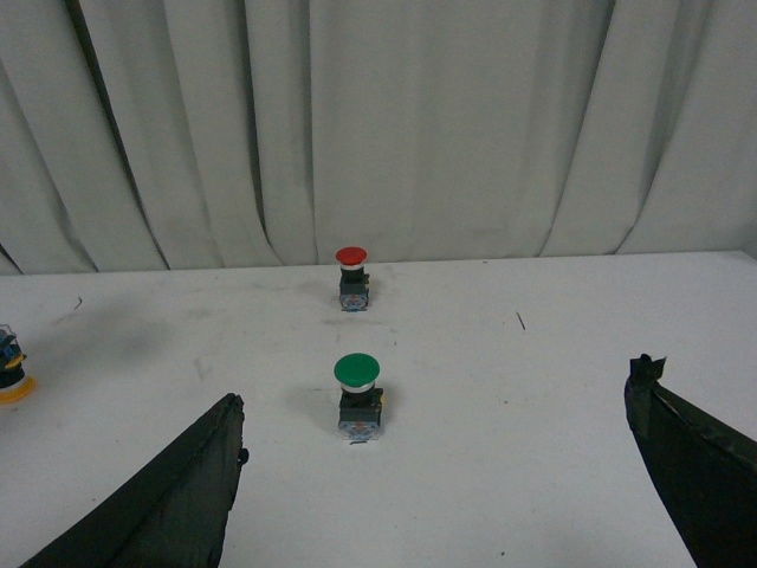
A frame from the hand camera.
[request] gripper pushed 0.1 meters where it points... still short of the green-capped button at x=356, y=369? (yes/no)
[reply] Yes
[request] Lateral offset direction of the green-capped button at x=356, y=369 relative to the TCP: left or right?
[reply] Left, that's it.
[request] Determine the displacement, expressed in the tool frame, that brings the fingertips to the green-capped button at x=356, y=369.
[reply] Move 0.028 meters to the left, 0.184 meters down and 0.230 meters forward.
